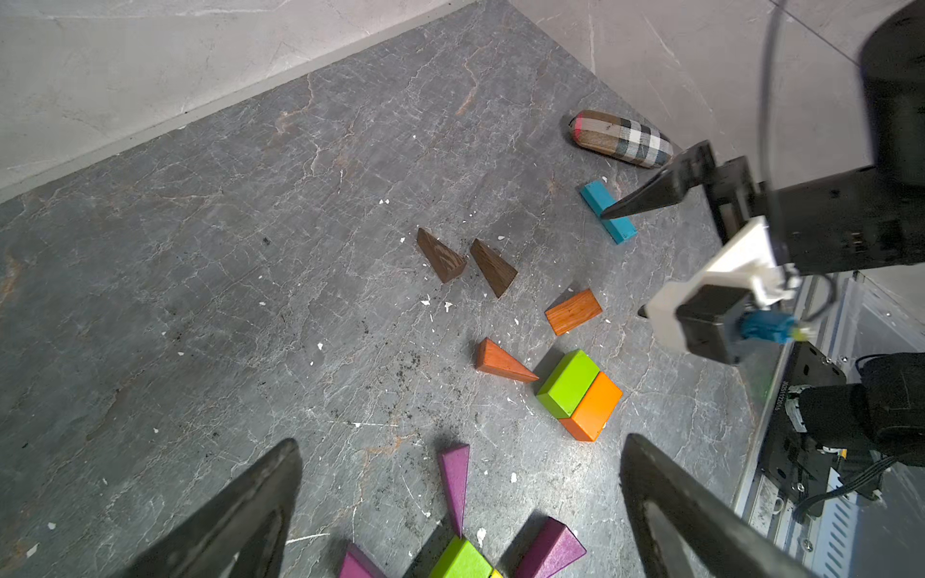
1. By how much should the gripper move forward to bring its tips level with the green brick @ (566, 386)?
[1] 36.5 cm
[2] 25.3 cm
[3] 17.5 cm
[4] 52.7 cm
[3]
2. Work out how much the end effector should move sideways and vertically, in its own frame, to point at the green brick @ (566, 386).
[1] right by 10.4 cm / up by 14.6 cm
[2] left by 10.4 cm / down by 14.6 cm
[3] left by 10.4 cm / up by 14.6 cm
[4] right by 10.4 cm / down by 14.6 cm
[4]
